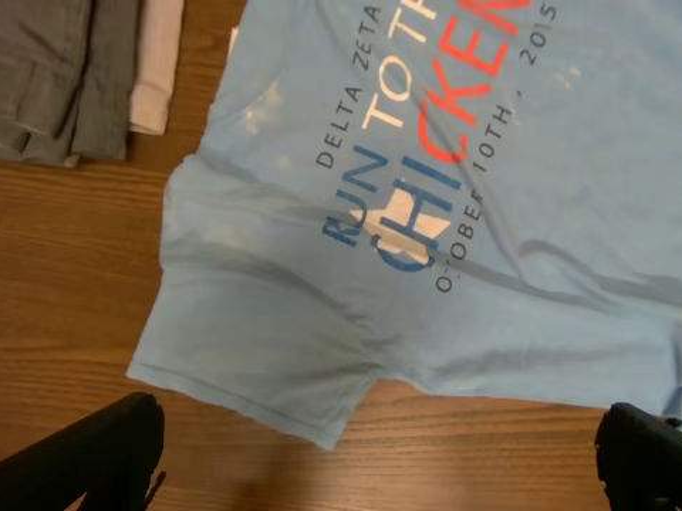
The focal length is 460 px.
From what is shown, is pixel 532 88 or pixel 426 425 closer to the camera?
pixel 532 88

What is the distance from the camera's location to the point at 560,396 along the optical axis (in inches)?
15.67

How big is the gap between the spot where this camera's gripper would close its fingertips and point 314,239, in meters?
0.32

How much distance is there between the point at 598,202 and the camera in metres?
0.39

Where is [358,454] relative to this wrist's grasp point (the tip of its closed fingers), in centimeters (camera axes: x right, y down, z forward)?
(0.9, 14.8, 32.4)

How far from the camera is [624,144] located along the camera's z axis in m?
0.38

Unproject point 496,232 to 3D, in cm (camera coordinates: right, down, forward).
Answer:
(13.7, -2.1, 39.4)

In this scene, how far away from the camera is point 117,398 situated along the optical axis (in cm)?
43.4

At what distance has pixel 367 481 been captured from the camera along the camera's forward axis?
0.42m

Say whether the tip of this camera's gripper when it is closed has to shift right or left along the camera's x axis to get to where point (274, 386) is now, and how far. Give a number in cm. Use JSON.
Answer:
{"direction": "left", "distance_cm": 6.6}

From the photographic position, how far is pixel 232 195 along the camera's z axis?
40.2 cm

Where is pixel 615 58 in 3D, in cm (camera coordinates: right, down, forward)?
(23.8, -17.1, 37.6)

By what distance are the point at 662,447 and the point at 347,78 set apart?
379mm

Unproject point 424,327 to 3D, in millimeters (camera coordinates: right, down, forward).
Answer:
(75, 64, 405)

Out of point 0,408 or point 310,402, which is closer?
point 310,402

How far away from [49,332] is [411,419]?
33.4 centimetres

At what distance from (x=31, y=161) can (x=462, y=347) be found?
38.6 cm

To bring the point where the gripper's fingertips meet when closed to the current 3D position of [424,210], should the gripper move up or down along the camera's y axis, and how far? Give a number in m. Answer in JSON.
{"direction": "up", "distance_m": 0.073}

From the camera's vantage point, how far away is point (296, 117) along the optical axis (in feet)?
1.32

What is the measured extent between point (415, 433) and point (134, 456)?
362mm

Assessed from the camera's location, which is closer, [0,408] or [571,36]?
[571,36]

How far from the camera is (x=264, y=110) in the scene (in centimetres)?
40.5

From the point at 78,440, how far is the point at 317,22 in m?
0.40

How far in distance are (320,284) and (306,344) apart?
0.06 m

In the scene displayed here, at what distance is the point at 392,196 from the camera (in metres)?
0.40
